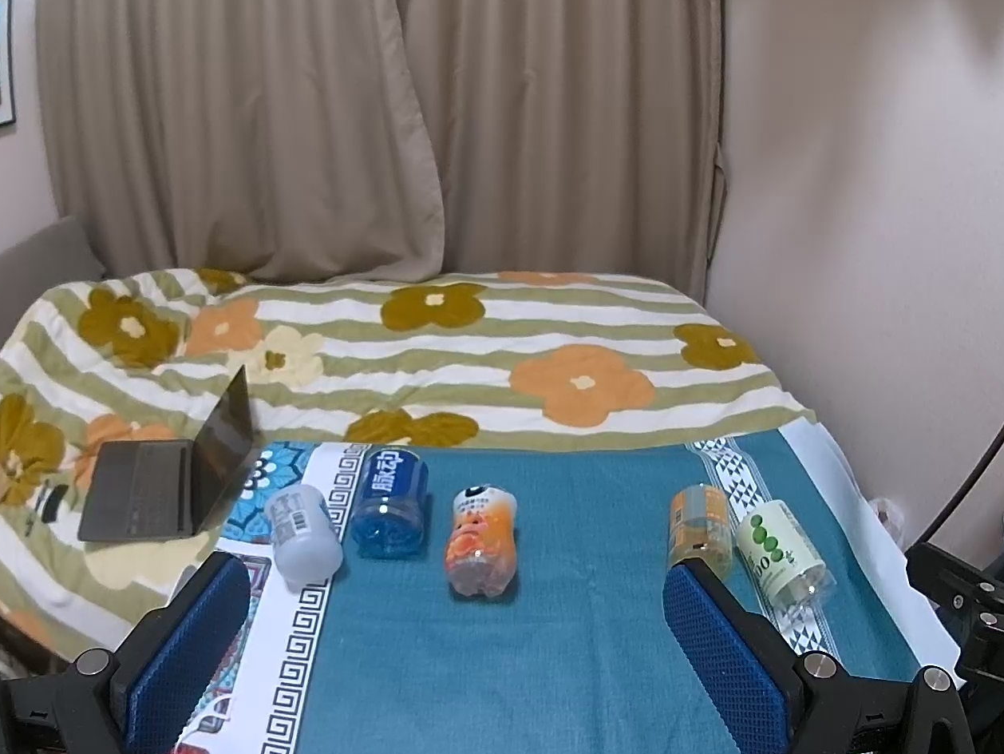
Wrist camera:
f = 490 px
Operator: How wide should I open the fingers to get around the orange cup at x=484, y=540 in cm? Reply in plain English.
Robot: Side to side, the width of the orange cup at x=484, y=540 is about 5.4 cm.
Operator: How much jaw opening does the blue cup at x=389, y=500 require in cm? Reply in plain English.
Robot: Measured across, the blue cup at x=389, y=500 comes to 6.1 cm.
Operator: Measure how far the open laptop at x=176, y=480 and the bed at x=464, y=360 are from each other. Measure in cm. Reply in plain English.
Robot: A straight line from the open laptop to the bed would be 62.3 cm long.
Operator: Give an estimate of the overall length of the blue cup at x=389, y=500. Measure in cm. Reply in plain English.
Robot: The overall length of the blue cup at x=389, y=500 works out to 10.1 cm.
Operator: Roughly how far is the blue cup at x=389, y=500 from the white cup at x=302, y=540 in the actual scene in cm? Reply in plain English.
Robot: The distance from the blue cup at x=389, y=500 to the white cup at x=302, y=540 is 8.1 cm.
Operator: Ranking the bench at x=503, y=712 and the open laptop by distance from the camera, which comes out farther? Reply in plain English.
Robot: Of the bench and the open laptop, the more distant from the viewpoint is the open laptop.
